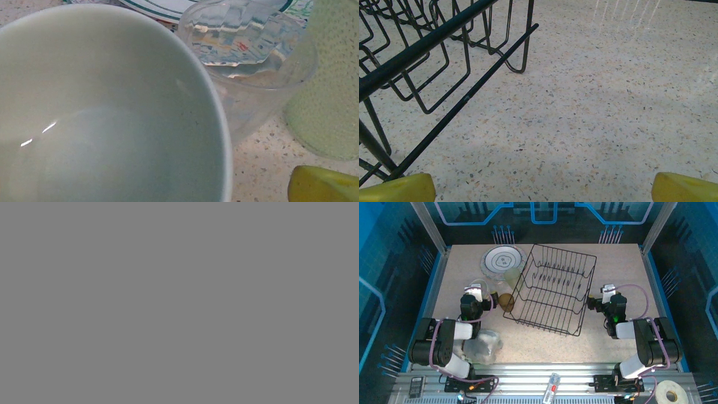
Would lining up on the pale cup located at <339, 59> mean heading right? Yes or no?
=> yes
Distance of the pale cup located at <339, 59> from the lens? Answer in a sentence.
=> The distance from the camera to the pale cup located at <339, 59> comes out to 15.5 cm.
